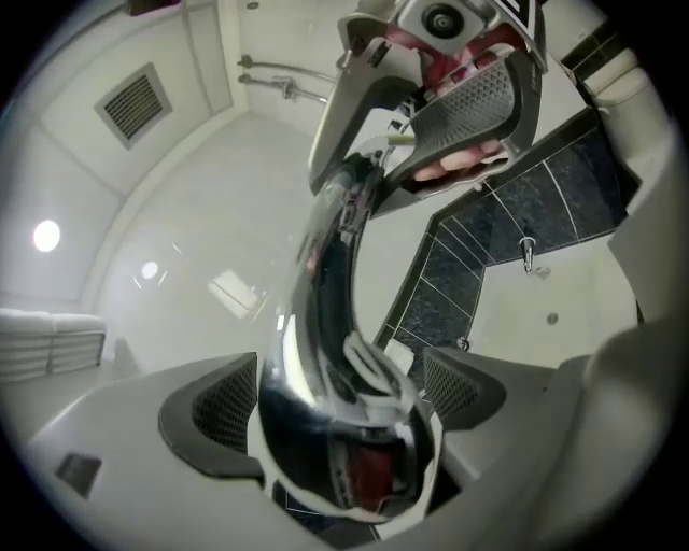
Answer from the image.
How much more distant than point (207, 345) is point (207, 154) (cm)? 10.6 cm
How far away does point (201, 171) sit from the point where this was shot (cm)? 53.2 cm
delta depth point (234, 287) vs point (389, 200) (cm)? 38.5 cm
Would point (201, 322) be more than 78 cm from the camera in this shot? no
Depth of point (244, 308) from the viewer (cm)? 49.7 cm
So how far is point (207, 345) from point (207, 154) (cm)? 85.2 cm
